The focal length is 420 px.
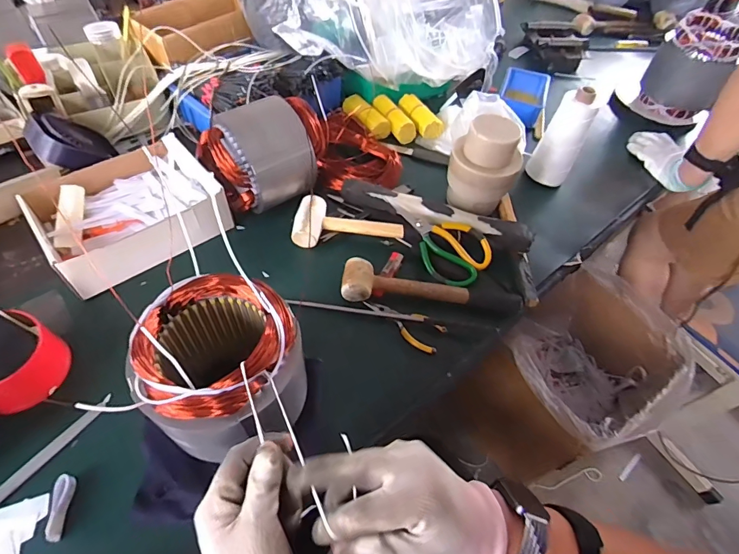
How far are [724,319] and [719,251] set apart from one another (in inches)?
8.47

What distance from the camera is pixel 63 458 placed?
0.466m

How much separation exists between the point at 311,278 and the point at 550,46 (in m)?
1.022

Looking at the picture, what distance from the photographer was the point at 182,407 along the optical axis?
13.82 inches

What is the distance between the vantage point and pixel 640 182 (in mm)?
868

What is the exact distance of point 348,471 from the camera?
30.0 cm

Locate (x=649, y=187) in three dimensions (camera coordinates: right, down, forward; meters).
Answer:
(0.576, -0.185, 0.856)

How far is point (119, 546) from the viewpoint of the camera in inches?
16.35

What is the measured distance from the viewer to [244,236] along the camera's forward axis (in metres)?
0.687

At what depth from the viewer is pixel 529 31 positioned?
3.855 feet

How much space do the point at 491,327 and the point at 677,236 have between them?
751 millimetres

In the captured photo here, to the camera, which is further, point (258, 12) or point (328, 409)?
point (258, 12)

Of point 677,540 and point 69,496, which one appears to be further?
point 677,540

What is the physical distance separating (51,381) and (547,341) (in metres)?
1.131

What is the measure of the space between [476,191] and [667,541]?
121.2 cm

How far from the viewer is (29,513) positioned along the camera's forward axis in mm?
427

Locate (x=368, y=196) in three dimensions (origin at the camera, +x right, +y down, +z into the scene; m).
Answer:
(-0.001, -0.136, 0.702)

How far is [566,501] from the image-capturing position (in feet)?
4.029

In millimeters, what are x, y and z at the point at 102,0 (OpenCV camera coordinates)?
(-711, -737, 1107)

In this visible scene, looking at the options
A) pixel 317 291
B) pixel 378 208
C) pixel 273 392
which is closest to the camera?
pixel 273 392

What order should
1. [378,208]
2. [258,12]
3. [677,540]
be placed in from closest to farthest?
[378,208] → [258,12] → [677,540]

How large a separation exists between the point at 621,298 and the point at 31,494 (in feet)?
3.926
